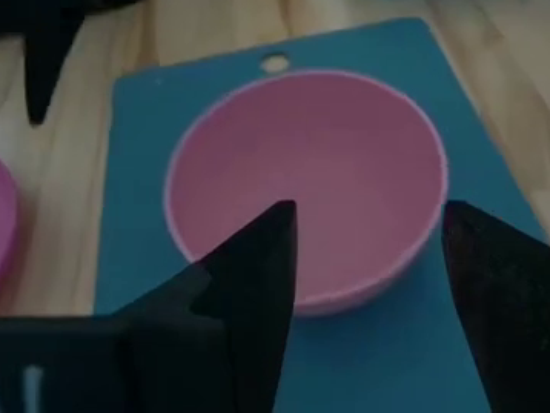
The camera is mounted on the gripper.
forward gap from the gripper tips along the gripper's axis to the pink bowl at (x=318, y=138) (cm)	21.3
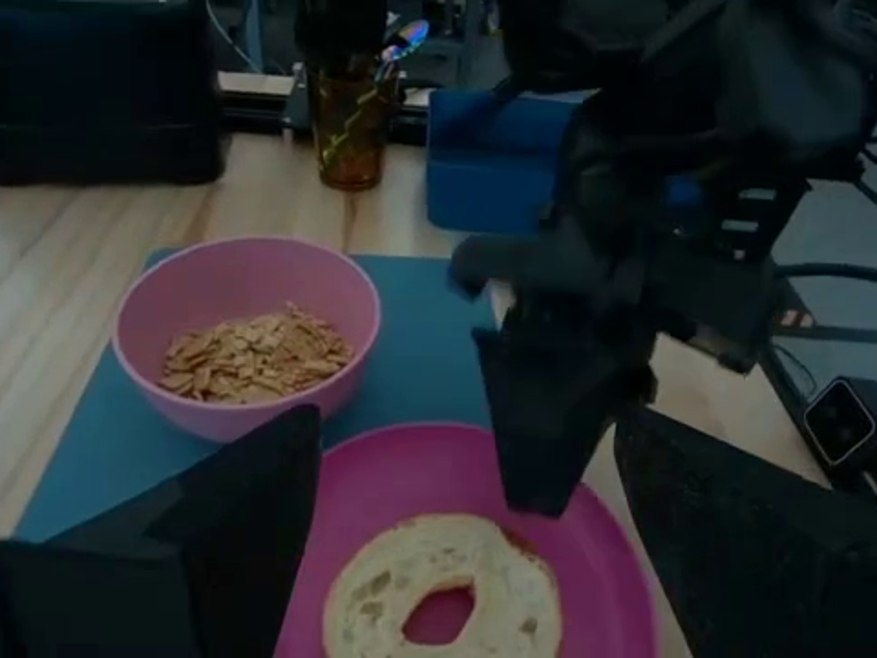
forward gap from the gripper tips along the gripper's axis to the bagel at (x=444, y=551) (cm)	13.9
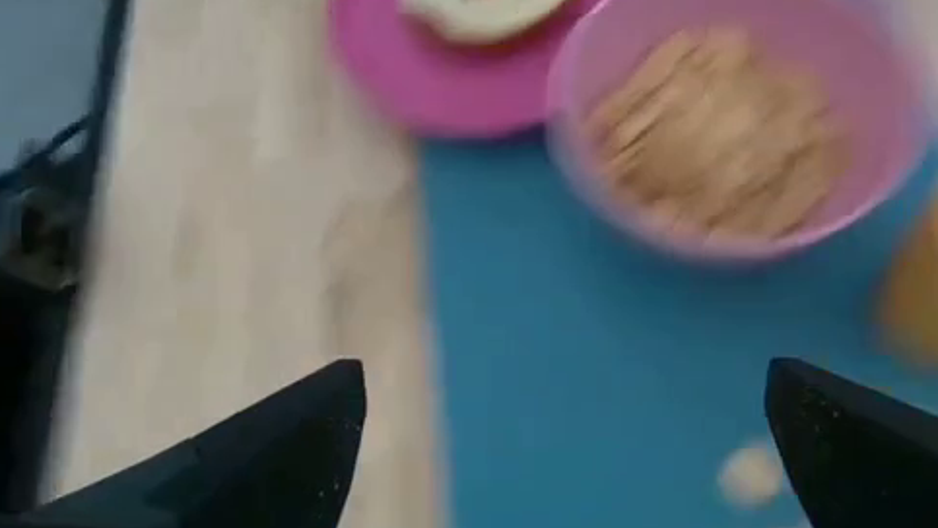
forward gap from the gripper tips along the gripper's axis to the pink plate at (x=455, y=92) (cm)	27.9
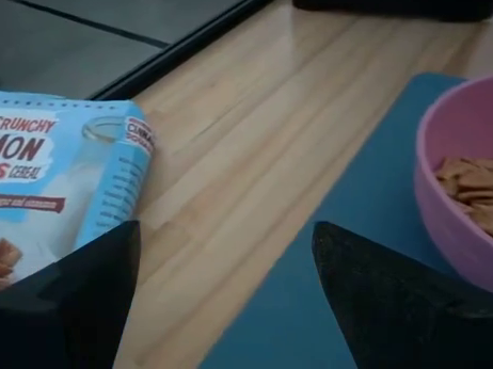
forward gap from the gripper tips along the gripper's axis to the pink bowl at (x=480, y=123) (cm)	10.5
